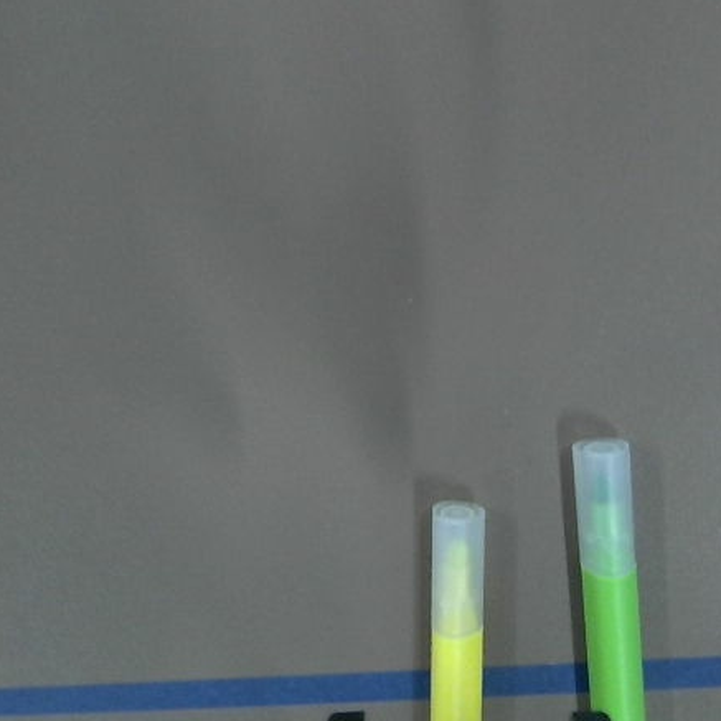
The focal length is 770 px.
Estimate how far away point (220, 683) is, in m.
0.24
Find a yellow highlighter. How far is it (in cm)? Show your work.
Pixel: (457, 523)
Opposite edges: (433, 617), (482, 618)
Apparent size = sqrt((482 - 433)^2 + (618 - 617)^2) = 49 px
Real size ≈ 1.5 cm
Depth = focal length * real size / apparent size = 770 * 1.5 / 49 = 23.6 cm
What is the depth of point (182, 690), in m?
0.25
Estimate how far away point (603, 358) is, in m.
0.22
